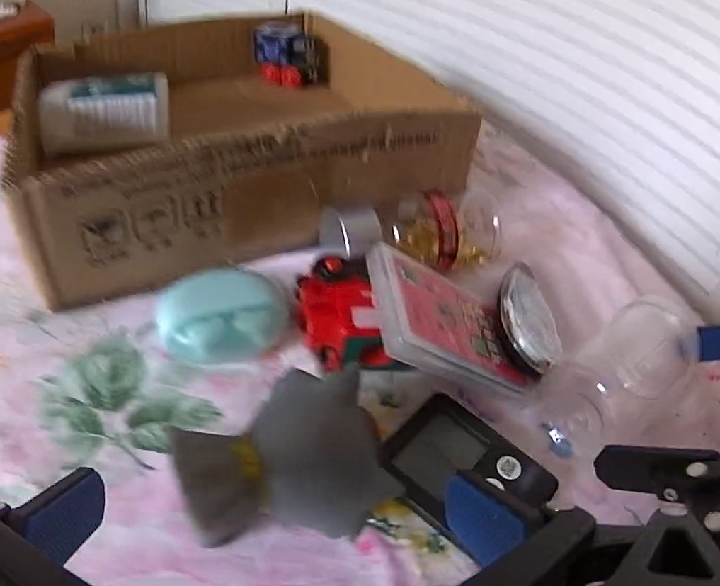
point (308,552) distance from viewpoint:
0.175 m
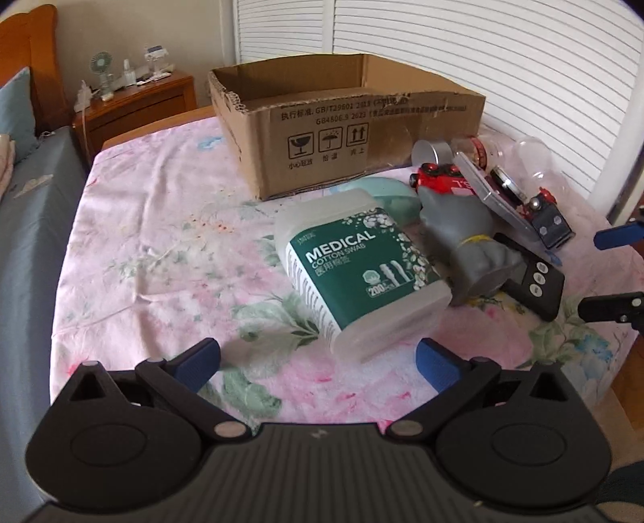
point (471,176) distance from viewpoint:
0.188 m
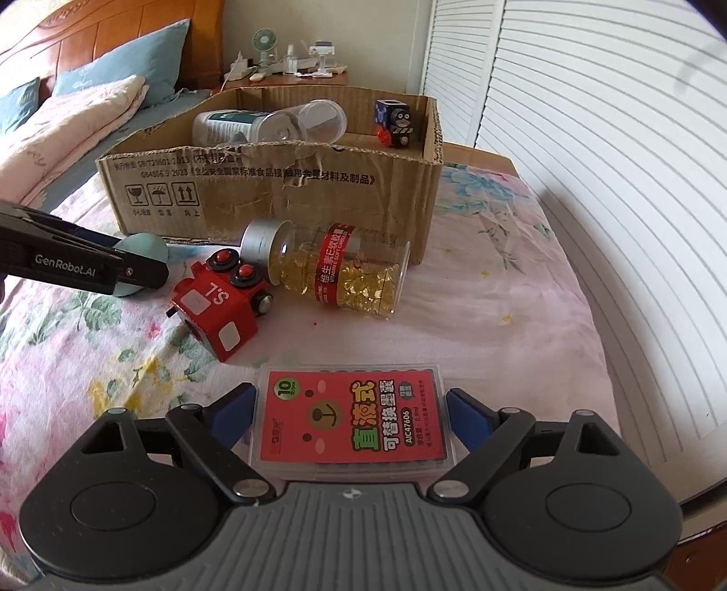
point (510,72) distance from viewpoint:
0.492 m
